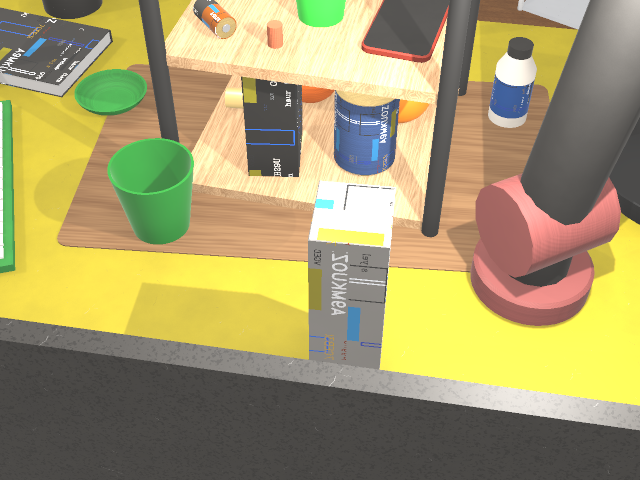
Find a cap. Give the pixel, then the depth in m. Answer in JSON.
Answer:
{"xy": [275, 34], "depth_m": 0.889}

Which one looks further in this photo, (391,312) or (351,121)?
(351,121)

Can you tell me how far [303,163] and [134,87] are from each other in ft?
0.912

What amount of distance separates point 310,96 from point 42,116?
1.156 ft

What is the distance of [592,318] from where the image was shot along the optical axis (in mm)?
897

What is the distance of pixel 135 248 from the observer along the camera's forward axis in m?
0.963

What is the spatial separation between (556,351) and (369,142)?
0.310 m

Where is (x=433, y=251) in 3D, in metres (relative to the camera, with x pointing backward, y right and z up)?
(-0.961, 0.126, -0.013)

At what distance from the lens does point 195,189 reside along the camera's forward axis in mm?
1024

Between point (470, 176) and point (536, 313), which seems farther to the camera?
point (470, 176)

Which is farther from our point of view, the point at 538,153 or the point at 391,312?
the point at 391,312

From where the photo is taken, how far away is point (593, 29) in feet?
2.142

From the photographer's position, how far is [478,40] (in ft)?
4.119

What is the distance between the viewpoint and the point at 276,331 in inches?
34.83

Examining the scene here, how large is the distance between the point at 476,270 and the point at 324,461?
1.009ft

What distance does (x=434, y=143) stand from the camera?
2.899 feet

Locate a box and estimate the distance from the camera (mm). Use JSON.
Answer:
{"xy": [349, 272], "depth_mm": 703}

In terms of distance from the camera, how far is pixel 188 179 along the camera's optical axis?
91.7cm

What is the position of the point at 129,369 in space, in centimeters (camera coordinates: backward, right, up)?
(-63.0, -13.8, -9.4)
